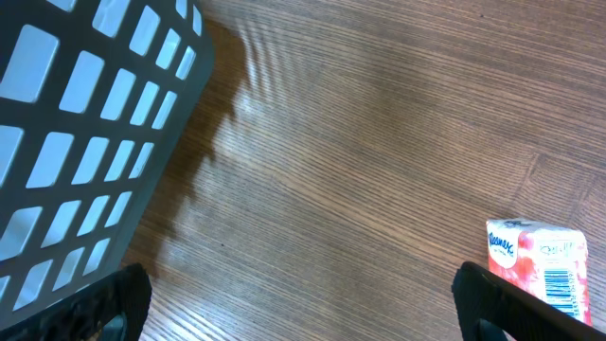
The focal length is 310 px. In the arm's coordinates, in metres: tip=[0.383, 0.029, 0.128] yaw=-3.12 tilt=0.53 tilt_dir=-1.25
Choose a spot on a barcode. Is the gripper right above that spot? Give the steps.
Barcode: pixel (561, 290)
Going straight down, the gripper lands at: (333, 225)
Error right in the image ≈ 0.124 m
Error up in the image ≈ -0.024 m
Image right, in the arm's axes = (cos(yaw), sin(yaw)) = (cos(-3.12), sin(-3.12)) = (-1.000, -0.022)
Image up, in the arm's axes = (-sin(yaw), cos(yaw)) = (0.022, -1.000)
Move = error right * image right + error up * image up = 0.124 * (-1.000, -0.022) + (-0.024) * (0.022, -1.000) = (-0.125, 0.021) m
New position = tip + move = (0.383, 0.029) + (-0.125, 0.021) = (0.258, 0.050) m
Length of the move = sqrt((-0.125)^2 + 0.021^2) = 0.127 m
Lined up (within 0.02 m)? 0.127 >= 0.02, so no
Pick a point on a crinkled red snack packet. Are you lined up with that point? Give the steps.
Crinkled red snack packet: pixel (537, 250)
Going straight down, the gripper lands at: (333, 225)
Error right in the image ≈ 0.113 m
Error up in the image ≈ -0.003 m
Image right, in the arm's axes = (cos(yaw), sin(yaw)) = (cos(-3.12), sin(-3.12)) = (-1.000, -0.022)
Image up, in the arm's axes = (-sin(yaw), cos(yaw)) = (0.022, -1.000)
Move = error right * image right + error up * image up = 0.113 * (-1.000, -0.022) + (-0.003) * (0.022, -1.000) = (-0.113, 0.001) m
New position = tip + move = (0.383, 0.029) + (-0.113, 0.001) = (0.270, 0.030) m
Length of the move = sqrt((-0.113)^2 + 0.001^2) = 0.113 m
Lined up (within 0.02 m)? 0.113 >= 0.02, so no
